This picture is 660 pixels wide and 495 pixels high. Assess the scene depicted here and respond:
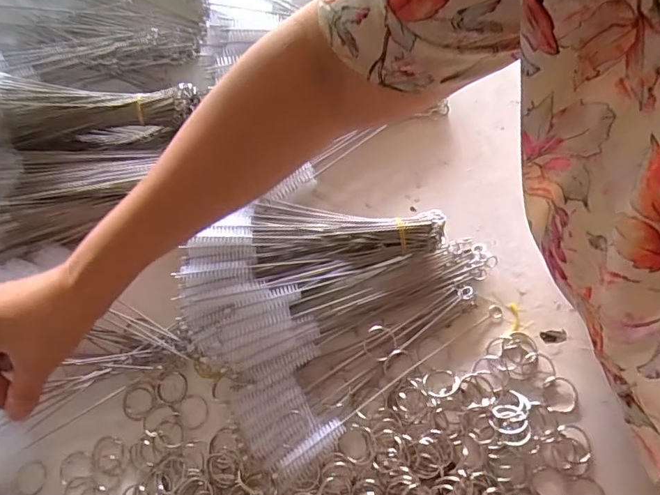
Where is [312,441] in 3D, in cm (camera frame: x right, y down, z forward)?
(-1.2, 13.5, 32.5)

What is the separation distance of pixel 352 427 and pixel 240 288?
0.13 metres

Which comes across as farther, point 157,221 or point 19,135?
point 19,135

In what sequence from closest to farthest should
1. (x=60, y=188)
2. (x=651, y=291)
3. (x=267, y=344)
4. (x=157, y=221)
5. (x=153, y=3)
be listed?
1. (x=651, y=291)
2. (x=157, y=221)
3. (x=267, y=344)
4. (x=60, y=188)
5. (x=153, y=3)

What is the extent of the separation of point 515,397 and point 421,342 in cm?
7.4

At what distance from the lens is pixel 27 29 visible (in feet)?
1.46

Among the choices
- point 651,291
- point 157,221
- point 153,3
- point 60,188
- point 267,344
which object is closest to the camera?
point 651,291

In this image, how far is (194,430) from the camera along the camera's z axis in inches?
13.80

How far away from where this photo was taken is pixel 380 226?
36.6 cm

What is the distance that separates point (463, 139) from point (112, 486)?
407mm

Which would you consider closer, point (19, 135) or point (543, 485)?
point (543, 485)

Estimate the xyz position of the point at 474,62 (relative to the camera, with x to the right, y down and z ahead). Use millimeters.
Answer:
(82, -106, 271)

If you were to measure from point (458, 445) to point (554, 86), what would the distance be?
0.761ft

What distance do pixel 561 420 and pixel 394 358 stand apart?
0.12 m

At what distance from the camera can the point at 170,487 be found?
331 mm

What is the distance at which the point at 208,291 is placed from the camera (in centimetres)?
34.5

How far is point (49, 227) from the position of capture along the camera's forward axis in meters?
0.38

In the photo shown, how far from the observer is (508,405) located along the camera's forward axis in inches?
13.35

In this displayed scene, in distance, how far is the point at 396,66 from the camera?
0.883ft

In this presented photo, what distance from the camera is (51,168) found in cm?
38.6

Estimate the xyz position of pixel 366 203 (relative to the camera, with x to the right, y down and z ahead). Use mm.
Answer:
(32, -39, 416)

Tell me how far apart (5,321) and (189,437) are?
152 mm

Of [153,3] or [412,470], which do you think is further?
[153,3]
